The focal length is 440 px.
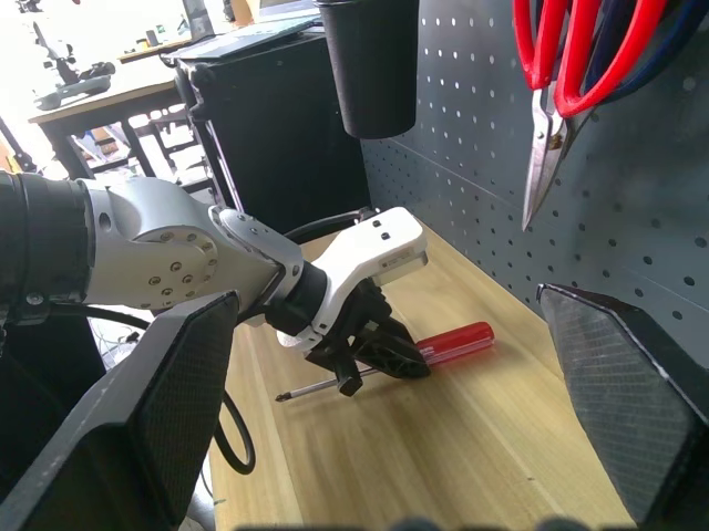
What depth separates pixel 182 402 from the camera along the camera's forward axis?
0.237ft

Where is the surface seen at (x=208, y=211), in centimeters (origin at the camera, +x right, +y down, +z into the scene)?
(-8.0, -3.1, 25.7)

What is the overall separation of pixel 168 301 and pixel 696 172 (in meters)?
0.27

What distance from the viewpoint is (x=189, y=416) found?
0.245 ft

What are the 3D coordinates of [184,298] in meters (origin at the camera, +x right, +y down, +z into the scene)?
(-0.091, 0.019, 0.245)

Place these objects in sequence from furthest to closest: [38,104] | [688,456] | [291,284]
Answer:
[38,104] > [291,284] > [688,456]

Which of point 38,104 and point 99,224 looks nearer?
point 99,224

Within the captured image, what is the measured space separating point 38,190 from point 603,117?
286 mm

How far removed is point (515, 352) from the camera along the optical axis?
340mm

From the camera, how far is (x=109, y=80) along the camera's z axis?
3.695 feet

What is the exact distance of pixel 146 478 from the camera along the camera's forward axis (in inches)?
2.50

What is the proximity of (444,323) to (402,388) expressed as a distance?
0.08 meters

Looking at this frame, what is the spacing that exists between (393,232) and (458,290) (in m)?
0.15

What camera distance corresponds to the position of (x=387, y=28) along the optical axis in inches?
11.78

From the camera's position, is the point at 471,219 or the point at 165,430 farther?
the point at 471,219

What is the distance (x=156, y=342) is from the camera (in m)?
0.07

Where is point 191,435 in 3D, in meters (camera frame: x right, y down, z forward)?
(-0.027, 0.029, 0.075)

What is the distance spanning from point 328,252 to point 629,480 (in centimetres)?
25.7

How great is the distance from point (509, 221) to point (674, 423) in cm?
31.4

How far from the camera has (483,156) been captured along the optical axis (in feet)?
1.18

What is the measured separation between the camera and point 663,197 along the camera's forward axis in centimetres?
22.0

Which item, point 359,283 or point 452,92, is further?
point 452,92

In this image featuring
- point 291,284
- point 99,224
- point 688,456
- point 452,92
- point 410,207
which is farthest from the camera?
point 410,207
